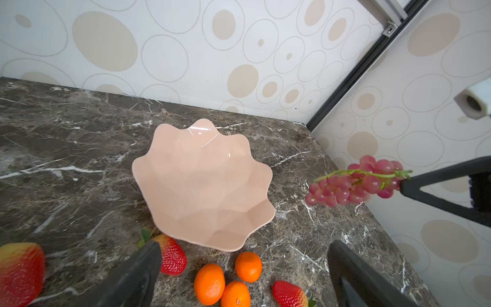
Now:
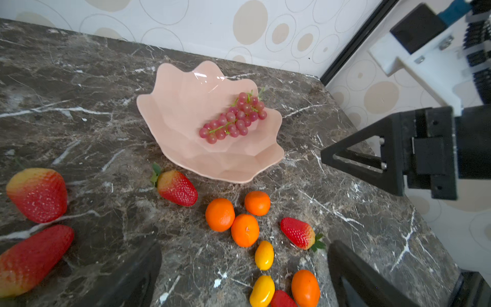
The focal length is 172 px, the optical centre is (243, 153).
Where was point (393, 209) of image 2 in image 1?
[384, 261]
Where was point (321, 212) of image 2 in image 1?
[314, 270]
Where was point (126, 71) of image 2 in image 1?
[123, 126]
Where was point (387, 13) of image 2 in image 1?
[360, 76]
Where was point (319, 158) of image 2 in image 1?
[309, 208]
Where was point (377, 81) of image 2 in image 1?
[358, 131]
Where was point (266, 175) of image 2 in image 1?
[257, 231]
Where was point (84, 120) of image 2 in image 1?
[75, 179]
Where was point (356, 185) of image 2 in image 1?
[346, 236]
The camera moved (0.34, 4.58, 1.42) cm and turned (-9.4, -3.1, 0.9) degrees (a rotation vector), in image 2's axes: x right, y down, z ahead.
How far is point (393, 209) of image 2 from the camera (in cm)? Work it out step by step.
Match in image 1: (384, 261)
Lens distortion: small, but non-square pixels can throw off triangulation
Depth ≈ 45.8 cm
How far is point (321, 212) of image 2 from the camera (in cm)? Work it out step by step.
Match in image 1: (314, 270)
Lens distortion: small, but non-square pixels can throw off triangulation
Depth ≈ 35.7 cm
